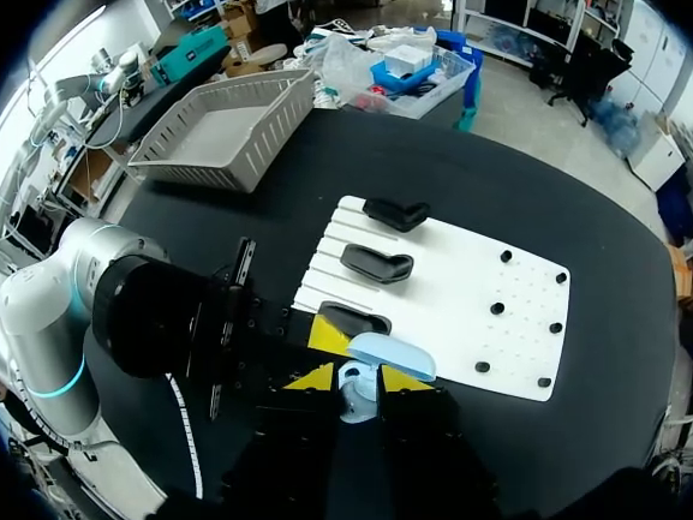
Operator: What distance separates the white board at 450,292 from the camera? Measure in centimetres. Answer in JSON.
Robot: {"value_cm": 23.8}
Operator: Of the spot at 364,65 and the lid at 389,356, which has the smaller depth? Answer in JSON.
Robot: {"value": "lid at 389,356"}
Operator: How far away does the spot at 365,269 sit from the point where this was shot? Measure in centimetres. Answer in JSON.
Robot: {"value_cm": 23.5}
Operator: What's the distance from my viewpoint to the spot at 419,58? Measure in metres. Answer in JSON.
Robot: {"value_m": 0.496}
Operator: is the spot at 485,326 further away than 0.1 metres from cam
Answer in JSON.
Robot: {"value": true}
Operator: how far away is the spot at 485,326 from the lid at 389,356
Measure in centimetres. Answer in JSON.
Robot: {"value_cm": 15.6}
